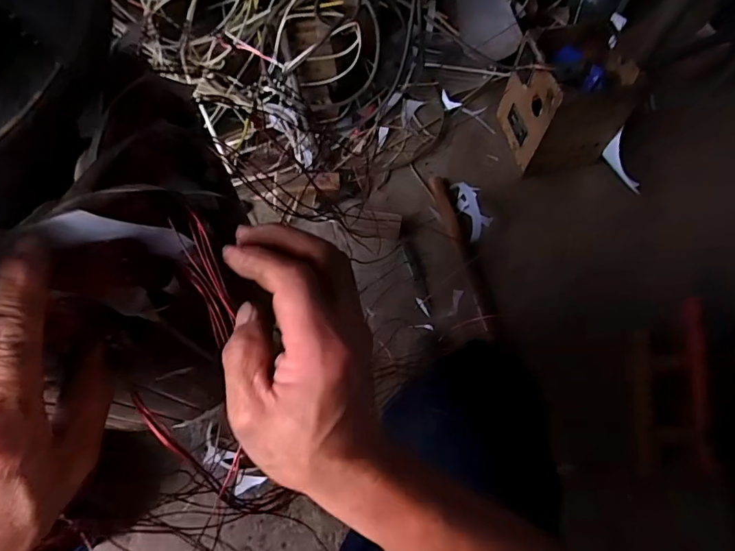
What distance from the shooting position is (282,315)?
225 millimetres

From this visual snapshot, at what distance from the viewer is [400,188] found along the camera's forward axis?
1.061 meters

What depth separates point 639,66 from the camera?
2.971ft

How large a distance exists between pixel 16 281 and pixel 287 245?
0.378 ft

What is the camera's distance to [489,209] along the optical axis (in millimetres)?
1168

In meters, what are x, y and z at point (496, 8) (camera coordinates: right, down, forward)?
(0.308, -0.637, 1.128)

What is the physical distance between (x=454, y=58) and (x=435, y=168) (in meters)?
0.287

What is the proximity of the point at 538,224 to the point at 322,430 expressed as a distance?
1.062 meters

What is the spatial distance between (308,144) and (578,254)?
663 mm

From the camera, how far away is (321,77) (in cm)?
101.2

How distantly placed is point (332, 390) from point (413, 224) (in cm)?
82.6

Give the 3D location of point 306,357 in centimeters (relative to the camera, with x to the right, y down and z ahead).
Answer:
(-2.7, 3.7, 21.9)

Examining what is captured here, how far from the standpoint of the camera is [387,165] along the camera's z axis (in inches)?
42.56

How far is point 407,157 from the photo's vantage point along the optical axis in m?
1.085

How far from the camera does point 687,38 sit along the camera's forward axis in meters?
1.189

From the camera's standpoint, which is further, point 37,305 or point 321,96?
point 321,96

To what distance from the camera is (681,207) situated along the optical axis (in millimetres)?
910

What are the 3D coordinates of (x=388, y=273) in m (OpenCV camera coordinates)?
(0.045, -0.005, 0.988)

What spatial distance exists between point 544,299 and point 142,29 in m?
1.047

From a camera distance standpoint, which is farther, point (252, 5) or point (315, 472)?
point (252, 5)

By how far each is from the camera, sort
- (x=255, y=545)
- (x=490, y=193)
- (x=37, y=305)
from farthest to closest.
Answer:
(x=490, y=193) > (x=255, y=545) > (x=37, y=305)

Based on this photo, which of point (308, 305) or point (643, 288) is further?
point (643, 288)

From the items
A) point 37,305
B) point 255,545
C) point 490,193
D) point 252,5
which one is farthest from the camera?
point 490,193
